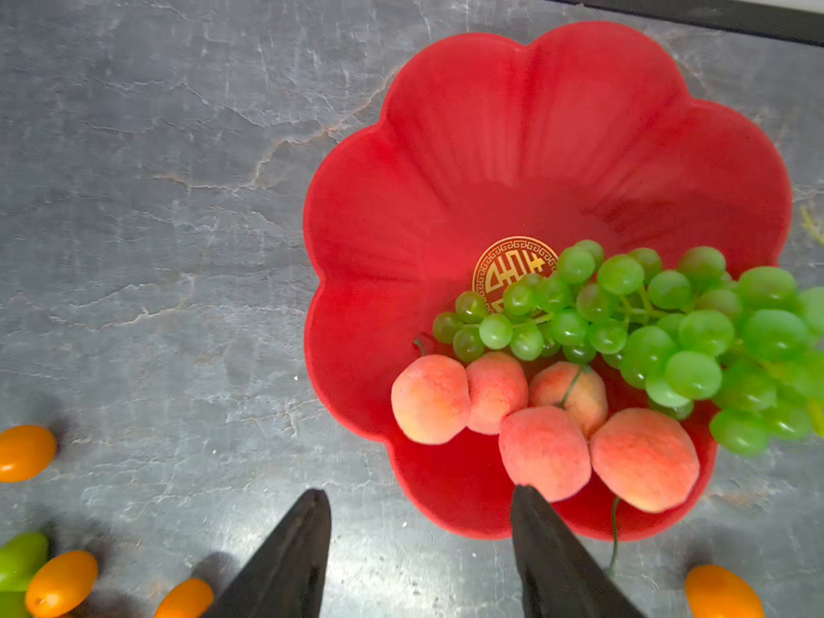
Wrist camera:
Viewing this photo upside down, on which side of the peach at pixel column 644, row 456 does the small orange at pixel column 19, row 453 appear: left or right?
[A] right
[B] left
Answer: [A]
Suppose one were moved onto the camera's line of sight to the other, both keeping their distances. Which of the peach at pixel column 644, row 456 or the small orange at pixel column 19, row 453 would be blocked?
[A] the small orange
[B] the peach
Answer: [A]
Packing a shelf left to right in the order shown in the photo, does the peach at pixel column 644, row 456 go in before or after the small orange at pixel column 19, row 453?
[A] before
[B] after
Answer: [B]
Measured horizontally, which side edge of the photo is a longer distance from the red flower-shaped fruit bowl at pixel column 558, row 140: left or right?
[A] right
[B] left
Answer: [B]
